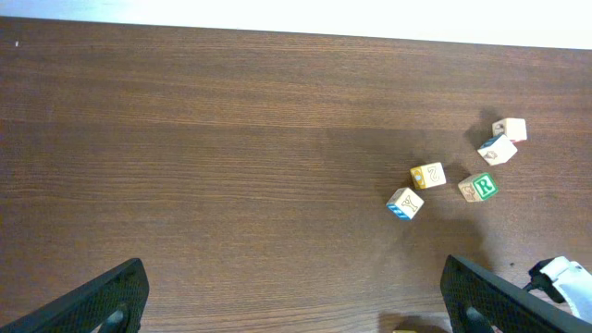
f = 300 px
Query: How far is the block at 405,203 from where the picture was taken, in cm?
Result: roughly 39.5cm
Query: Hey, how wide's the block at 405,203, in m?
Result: roughly 0.036m
